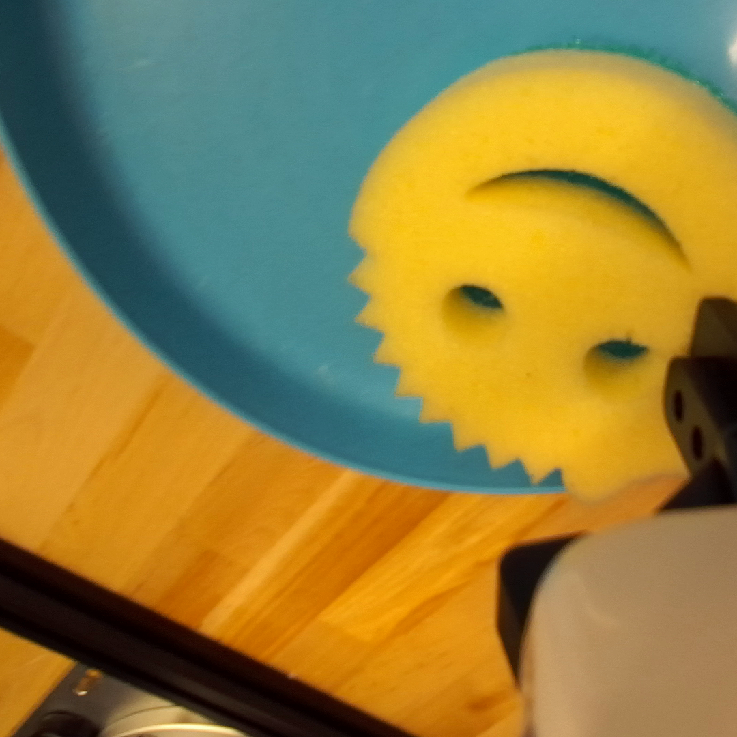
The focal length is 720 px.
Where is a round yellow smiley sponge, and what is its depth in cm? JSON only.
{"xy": [569, 208], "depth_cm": 15.0}
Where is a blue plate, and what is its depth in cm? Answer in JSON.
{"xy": [200, 116], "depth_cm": 18.8}
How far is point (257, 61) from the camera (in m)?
0.18
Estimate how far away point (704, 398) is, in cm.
13.0
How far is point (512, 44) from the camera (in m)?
0.18
